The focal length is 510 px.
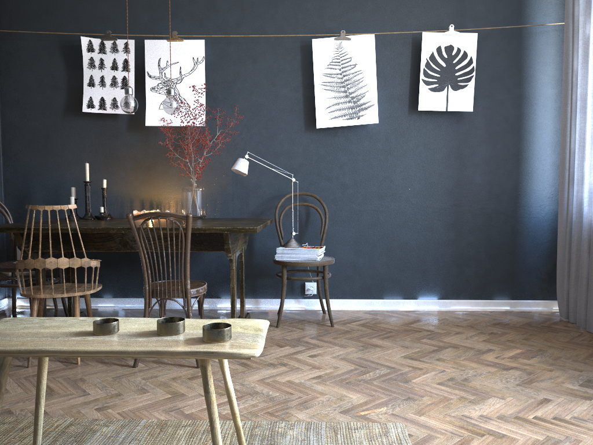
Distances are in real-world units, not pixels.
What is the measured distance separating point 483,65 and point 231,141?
2.00m

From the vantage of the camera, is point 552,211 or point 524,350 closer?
point 524,350

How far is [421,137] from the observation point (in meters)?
3.94

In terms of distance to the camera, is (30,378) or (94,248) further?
(94,248)

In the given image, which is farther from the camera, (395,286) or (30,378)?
(395,286)

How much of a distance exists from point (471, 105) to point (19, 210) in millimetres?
3596

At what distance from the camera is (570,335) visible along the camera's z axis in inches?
129

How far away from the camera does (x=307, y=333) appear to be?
11.0 feet

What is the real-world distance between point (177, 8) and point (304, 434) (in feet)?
10.9

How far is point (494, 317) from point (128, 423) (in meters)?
2.74

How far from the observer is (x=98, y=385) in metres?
2.43

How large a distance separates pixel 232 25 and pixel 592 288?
3.15m

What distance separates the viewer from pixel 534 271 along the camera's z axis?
3979 mm

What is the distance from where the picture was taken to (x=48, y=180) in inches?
160

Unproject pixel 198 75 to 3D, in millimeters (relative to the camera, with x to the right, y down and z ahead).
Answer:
(-741, -1170, 3877)

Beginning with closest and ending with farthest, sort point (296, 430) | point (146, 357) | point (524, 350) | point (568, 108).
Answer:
1. point (146, 357)
2. point (296, 430)
3. point (524, 350)
4. point (568, 108)

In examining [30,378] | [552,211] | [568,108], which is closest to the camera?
[30,378]

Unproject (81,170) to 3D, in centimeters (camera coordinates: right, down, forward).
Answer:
(-169, -48, 405)

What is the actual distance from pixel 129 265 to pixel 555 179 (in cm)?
338

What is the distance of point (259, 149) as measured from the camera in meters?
3.99

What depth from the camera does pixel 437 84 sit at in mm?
3803

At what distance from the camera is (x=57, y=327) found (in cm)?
137

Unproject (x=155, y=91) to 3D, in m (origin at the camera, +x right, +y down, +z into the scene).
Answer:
(-1.07, -1.05, 3.90)
